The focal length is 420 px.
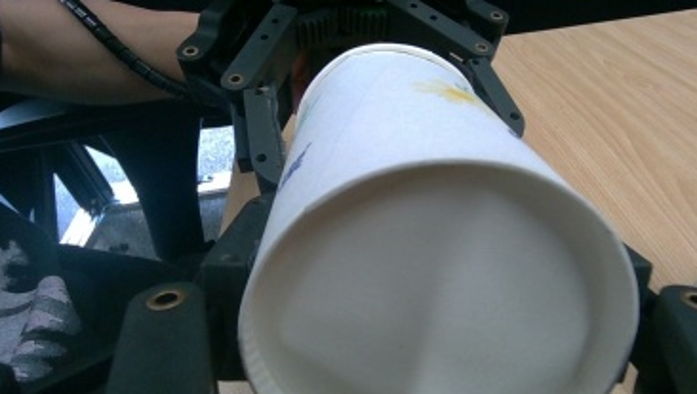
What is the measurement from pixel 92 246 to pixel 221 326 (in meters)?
1.383

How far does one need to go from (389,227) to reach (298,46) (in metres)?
0.126

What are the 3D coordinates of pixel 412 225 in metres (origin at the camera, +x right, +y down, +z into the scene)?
(0.010, 0.004, 0.061)

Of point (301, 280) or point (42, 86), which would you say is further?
point (42, 86)

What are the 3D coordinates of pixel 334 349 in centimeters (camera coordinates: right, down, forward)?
(-0.2, 2.5, 6.8)

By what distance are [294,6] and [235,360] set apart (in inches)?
5.35

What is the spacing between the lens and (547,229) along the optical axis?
0.200 ft

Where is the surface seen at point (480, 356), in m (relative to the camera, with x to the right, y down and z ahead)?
(0.022, 0.026, 0.067)

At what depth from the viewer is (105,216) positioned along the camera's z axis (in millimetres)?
1353

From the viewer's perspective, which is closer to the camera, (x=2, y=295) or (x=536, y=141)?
(x=2, y=295)

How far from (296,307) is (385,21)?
0.136 metres

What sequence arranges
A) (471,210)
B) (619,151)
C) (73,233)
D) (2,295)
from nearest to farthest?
(471,210) < (2,295) < (619,151) < (73,233)

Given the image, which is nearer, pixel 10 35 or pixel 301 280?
pixel 301 280

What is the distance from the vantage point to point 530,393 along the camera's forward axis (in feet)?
0.225

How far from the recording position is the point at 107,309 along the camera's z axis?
1.045 ft

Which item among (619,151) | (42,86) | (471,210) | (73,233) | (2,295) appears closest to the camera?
(471,210)

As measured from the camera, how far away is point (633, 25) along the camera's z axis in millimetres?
496

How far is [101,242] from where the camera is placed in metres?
1.261

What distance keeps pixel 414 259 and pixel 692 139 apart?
37.3cm

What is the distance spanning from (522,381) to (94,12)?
375mm

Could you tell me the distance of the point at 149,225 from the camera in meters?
0.528

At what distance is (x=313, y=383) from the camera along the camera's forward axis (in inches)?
2.74

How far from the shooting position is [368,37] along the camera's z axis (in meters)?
0.174
